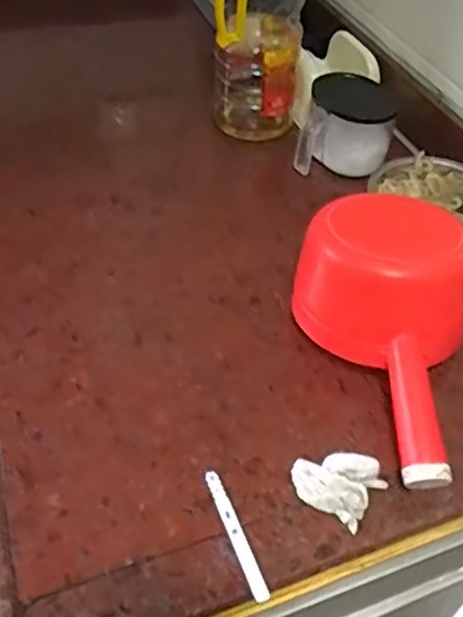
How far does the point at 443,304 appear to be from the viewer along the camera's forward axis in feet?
1.853

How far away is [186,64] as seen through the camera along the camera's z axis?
1.424 meters

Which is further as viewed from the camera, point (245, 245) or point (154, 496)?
point (245, 245)

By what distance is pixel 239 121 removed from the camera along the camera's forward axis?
900 millimetres

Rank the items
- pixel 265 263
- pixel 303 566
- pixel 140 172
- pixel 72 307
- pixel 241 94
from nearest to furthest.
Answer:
pixel 303 566
pixel 72 307
pixel 265 263
pixel 140 172
pixel 241 94

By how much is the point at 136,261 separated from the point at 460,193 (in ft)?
1.207

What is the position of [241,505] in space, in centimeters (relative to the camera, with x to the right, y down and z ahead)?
(0.8, 15.3, 51.9)

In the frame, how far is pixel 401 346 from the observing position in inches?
22.21

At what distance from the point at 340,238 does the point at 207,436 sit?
8.15 inches

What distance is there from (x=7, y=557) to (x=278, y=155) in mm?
602

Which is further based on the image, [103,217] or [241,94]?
[241,94]

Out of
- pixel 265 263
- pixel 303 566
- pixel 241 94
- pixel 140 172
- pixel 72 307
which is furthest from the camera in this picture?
pixel 241 94

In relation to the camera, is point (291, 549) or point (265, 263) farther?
point (265, 263)

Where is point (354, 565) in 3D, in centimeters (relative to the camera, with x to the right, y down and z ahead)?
(9.3, 19.3, 50.0)

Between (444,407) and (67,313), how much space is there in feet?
1.195

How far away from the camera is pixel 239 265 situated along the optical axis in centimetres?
71.6

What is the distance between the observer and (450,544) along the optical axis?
1.707ft

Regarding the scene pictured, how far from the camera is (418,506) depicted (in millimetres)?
525

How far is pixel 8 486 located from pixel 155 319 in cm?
20.2

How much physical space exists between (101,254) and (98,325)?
0.100 metres

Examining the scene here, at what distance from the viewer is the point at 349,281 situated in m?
0.574

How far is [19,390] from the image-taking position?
586mm

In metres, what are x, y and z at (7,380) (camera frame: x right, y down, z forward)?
(-0.199, 0.064, 0.597)
